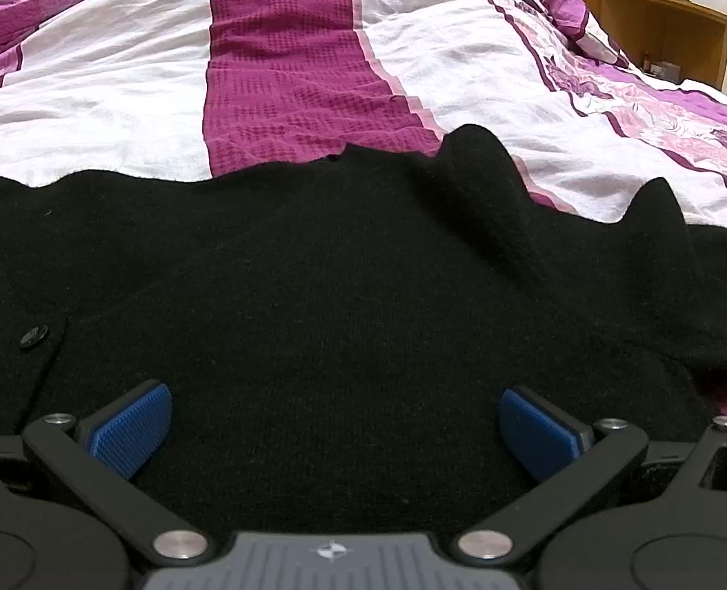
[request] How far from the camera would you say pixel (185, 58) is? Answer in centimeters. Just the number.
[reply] 53.7
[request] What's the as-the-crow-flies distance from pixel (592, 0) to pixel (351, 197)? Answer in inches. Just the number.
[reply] 91.5
